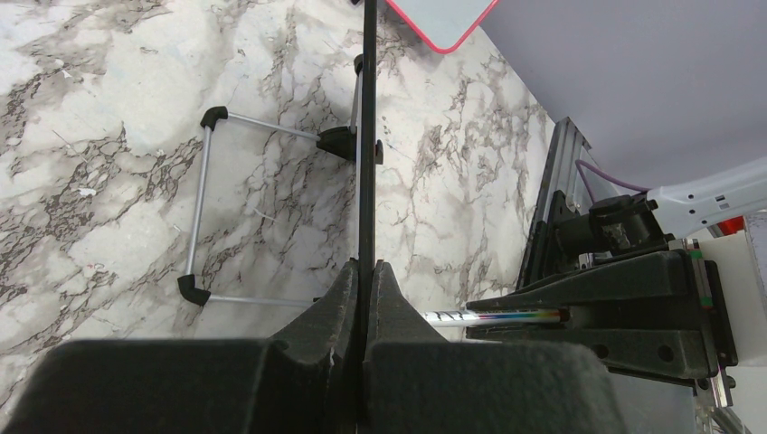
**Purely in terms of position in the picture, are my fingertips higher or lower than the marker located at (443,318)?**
higher

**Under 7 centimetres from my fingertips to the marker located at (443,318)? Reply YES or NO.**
NO

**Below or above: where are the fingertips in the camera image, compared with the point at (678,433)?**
above

